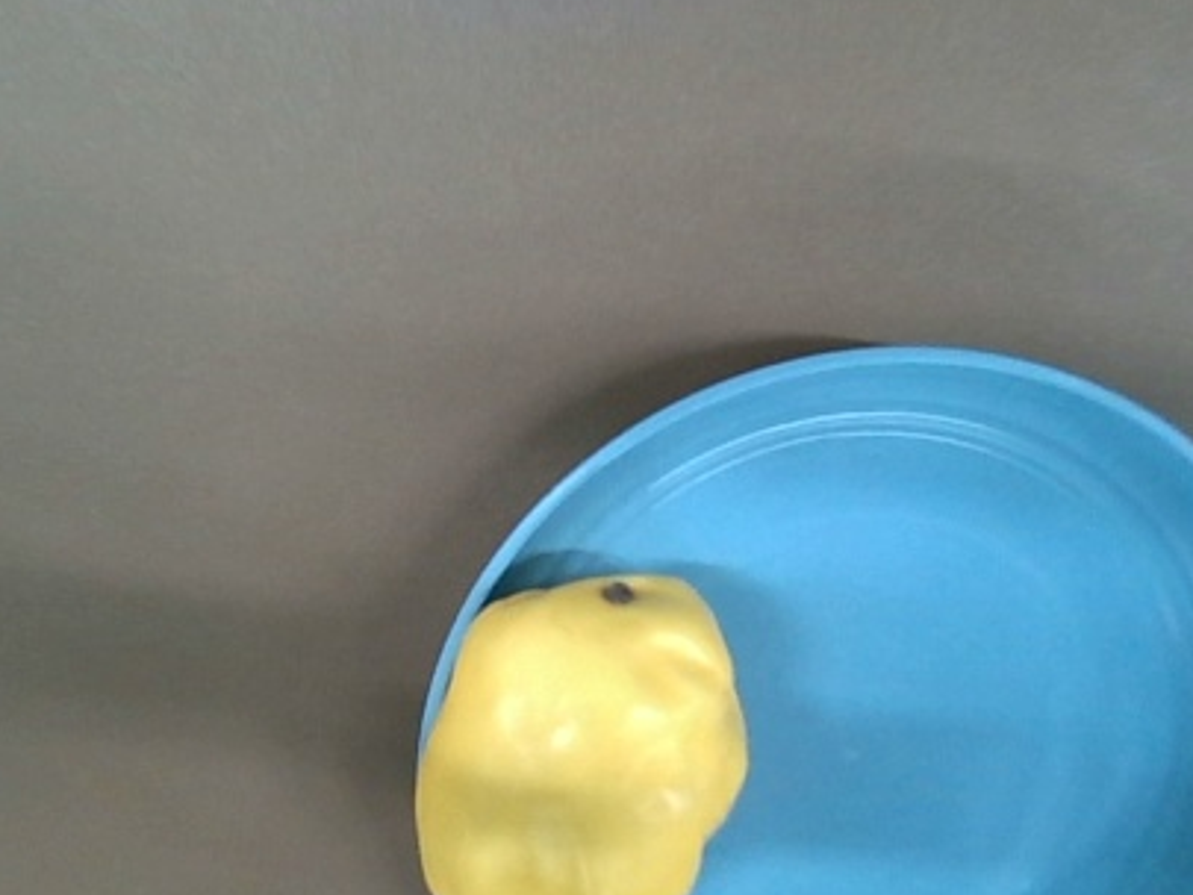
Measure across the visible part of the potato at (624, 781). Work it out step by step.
Physical size ≈ 5.6 cm
Opposite edges: (440, 717), (726, 817)
Size in pixels = sqrt((726 - 440)^2 + (817 - 717)^2) = 303 px
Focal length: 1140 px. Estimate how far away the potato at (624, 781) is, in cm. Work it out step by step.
Depth = focal length * physical size / size in pixels = 1140 * 5.6 / 303 = 21.1 cm
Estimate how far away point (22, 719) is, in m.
0.25
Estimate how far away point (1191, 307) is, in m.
0.23
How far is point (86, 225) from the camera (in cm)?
21.9
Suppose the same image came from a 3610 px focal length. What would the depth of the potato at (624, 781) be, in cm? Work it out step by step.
Depth = focal length * physical size / size in pixels = 3610 * 5.6 / 303 = 66.7 cm
